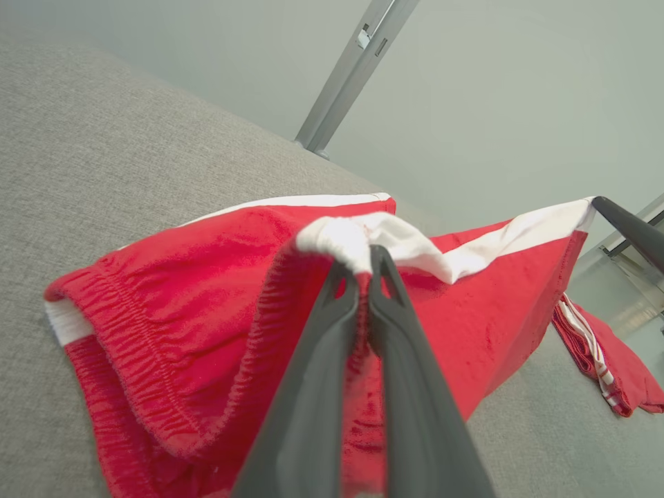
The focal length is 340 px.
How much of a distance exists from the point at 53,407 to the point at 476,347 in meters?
0.20

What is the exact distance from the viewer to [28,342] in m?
0.14

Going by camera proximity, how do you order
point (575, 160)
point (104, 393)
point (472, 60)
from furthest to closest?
point (575, 160) > point (472, 60) > point (104, 393)

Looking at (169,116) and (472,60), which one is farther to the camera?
(472,60)

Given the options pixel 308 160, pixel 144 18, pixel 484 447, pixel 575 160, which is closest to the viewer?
pixel 484 447

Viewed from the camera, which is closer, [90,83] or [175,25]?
[90,83]

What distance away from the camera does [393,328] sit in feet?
0.24

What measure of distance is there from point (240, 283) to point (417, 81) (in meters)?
0.65

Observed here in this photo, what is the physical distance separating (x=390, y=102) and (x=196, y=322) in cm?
66.5

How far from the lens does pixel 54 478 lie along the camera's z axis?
0.12m

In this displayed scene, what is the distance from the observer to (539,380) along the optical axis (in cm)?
31.8

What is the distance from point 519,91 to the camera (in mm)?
700

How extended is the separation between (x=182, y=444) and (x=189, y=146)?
22.1cm

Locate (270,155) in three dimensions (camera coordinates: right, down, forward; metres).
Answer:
(-0.061, -0.096, 0.347)

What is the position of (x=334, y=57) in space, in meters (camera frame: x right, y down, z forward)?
(0.006, -0.364, 0.626)

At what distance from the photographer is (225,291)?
0.19 meters

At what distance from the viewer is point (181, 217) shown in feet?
0.73

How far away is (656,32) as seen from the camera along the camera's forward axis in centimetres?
62.1

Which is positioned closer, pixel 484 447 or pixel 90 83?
pixel 484 447

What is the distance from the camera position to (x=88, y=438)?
13.1cm

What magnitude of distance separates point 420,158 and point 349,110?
21.2 centimetres

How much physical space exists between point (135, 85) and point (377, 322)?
1.131ft

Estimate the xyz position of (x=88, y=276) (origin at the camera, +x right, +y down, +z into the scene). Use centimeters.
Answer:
(-11.2, 1.3, 16.0)
